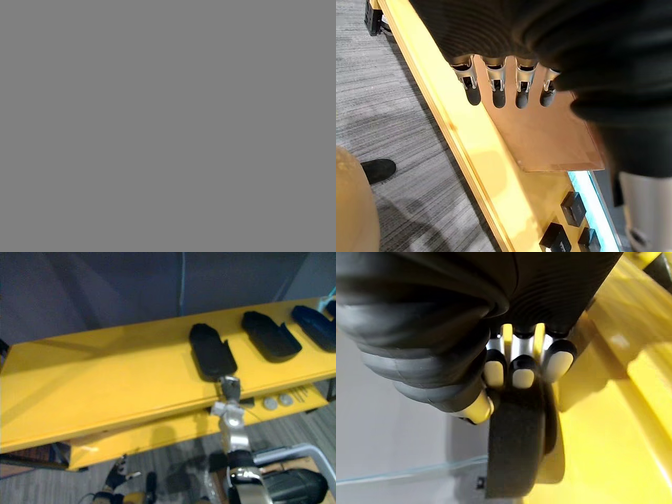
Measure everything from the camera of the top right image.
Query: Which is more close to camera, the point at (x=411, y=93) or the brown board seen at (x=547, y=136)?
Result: It's the brown board seen at (x=547, y=136).
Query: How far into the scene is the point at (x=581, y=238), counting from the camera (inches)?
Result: The point at (x=581, y=238) sits about 30.5in away.
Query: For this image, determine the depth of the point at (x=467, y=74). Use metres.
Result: Looks like 0.122m.
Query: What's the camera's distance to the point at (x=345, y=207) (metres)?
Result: Depth: 0.124m.
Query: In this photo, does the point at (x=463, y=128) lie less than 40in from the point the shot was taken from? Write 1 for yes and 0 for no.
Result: 1
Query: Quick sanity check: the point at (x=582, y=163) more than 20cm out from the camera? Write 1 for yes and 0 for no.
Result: 1
